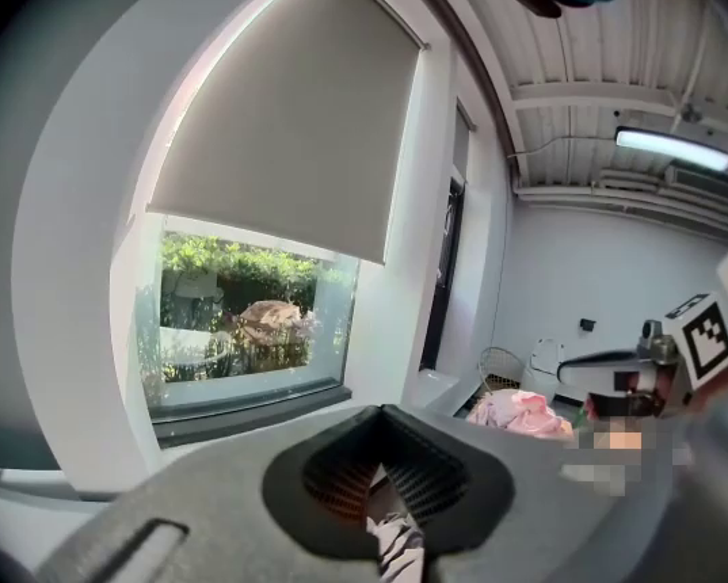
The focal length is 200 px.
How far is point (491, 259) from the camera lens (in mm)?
1470

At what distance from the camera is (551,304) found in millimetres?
1965

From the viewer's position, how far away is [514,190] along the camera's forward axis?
1998 mm

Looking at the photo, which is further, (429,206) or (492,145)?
(492,145)

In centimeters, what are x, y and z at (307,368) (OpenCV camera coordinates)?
(-26.7, 35.2, 89.5)

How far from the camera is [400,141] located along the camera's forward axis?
0.81 meters

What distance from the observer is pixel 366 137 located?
682 millimetres

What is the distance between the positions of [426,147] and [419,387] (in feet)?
4.29

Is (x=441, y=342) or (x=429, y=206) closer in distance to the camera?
(x=429, y=206)

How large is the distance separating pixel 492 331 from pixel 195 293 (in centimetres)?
245.9

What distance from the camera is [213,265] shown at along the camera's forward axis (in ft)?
1.93

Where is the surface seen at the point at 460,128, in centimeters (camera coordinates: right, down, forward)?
(72.9, -130.9, 127.6)

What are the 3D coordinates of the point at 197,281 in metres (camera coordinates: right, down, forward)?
(-0.531, -0.038, 0.560)

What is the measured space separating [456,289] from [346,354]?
0.97m

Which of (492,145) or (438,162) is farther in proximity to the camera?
(492,145)

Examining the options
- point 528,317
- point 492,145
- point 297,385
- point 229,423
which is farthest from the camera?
point 528,317

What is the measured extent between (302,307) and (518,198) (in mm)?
3131

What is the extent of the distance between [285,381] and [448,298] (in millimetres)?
1244

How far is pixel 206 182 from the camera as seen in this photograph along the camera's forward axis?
38.9 centimetres

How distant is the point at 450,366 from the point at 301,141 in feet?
5.30

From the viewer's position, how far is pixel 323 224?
0.63 meters

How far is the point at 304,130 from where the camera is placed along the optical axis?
1.714 ft

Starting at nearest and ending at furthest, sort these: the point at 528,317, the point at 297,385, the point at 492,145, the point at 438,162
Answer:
the point at 438,162, the point at 297,385, the point at 492,145, the point at 528,317
